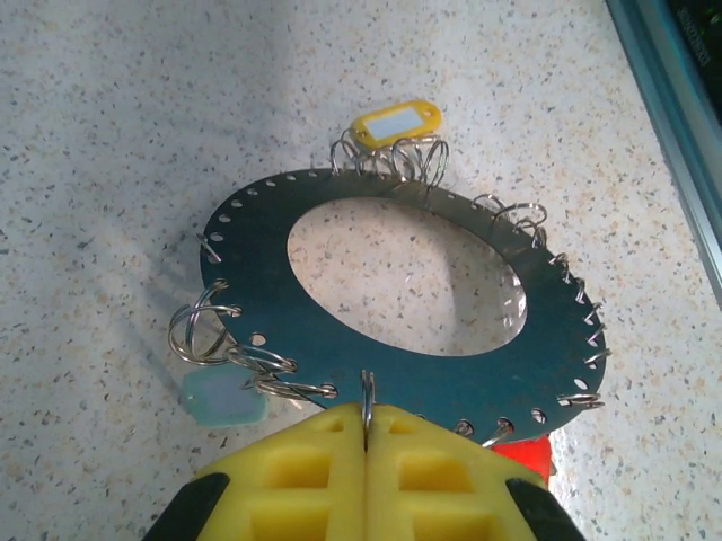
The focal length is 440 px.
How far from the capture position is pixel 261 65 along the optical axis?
236 mm

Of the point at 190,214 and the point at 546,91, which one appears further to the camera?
the point at 546,91

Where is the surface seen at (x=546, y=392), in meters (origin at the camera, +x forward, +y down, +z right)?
(0.118, 0.033, 0.050)

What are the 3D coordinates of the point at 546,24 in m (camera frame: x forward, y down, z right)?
(0.269, -0.152, 0.115)

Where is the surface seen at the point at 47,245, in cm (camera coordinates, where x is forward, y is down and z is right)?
(18.6, -1.1, -13.4)

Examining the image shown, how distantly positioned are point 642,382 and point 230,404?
171 millimetres

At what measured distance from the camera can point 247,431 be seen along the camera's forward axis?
0.541ft

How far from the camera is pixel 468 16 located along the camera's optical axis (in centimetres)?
26.6

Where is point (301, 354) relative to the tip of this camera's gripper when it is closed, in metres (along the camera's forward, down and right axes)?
(0.017, -0.013, -0.016)

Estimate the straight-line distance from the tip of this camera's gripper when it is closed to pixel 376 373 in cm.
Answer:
1.9

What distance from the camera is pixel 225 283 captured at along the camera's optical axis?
4.85 inches

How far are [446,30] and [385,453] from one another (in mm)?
259

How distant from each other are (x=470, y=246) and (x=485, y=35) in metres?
0.143

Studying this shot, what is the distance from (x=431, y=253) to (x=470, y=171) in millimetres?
51

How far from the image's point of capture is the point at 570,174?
226 mm

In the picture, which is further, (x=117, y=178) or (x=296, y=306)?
(x=117, y=178)

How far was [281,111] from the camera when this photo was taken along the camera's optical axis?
0.739 feet

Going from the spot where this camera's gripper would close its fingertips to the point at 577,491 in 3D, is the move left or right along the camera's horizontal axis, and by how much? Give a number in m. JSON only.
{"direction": "right", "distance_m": 0.082}

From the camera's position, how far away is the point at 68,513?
150 millimetres

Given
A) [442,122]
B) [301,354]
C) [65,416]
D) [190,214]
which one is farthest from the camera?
[442,122]

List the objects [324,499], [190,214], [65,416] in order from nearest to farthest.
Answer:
[324,499], [65,416], [190,214]

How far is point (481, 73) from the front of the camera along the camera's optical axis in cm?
24.8

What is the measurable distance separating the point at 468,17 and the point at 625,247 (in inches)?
6.51

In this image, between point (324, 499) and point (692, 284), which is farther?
point (692, 284)

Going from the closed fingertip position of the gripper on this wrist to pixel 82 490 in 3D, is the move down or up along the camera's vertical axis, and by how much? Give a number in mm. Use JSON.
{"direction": "down", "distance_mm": 43}

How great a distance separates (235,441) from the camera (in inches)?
6.43

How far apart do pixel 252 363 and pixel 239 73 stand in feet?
0.600
